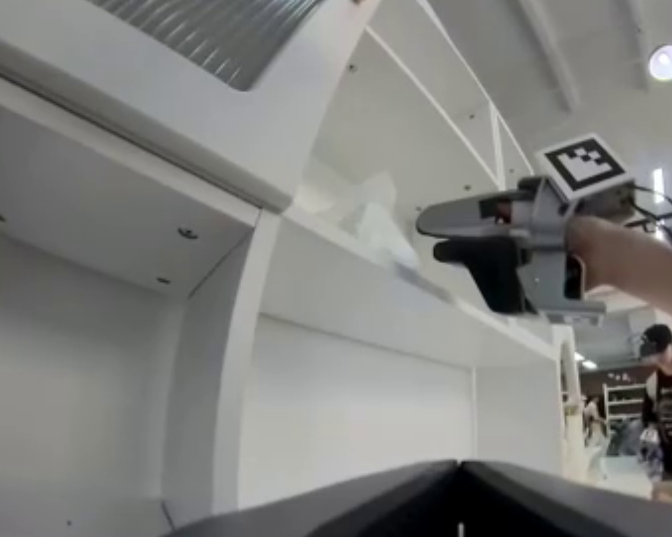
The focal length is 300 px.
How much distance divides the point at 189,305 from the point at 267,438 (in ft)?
0.680

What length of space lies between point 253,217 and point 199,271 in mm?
112

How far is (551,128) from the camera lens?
154.70 inches

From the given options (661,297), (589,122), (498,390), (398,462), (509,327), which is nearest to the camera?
(661,297)

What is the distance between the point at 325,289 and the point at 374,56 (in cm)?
33.2

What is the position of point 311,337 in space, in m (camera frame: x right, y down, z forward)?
(-0.042, 0.108, 0.487)

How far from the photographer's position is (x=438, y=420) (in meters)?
0.596

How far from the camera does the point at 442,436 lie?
59.1cm

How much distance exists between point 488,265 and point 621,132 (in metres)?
5.471

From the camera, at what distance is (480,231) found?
0.238 m

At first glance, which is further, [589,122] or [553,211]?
[589,122]

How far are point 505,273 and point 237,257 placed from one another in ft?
0.728

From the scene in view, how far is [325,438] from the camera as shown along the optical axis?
1.451 feet

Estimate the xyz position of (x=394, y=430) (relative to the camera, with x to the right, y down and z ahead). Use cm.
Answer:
(9.6, 31.0, 52.1)

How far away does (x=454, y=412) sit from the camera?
63.6 cm

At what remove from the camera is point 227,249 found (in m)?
0.246

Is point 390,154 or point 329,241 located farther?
point 390,154

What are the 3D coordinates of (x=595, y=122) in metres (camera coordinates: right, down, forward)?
(3.722, -2.499, 3.302)

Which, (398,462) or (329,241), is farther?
(398,462)

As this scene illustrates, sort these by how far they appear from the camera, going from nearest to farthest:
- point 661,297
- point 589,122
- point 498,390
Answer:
point 661,297 → point 498,390 → point 589,122

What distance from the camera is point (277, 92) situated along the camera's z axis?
0.227 metres

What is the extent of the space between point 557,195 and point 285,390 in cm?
42.1

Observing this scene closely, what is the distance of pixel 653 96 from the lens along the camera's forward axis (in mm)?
2391
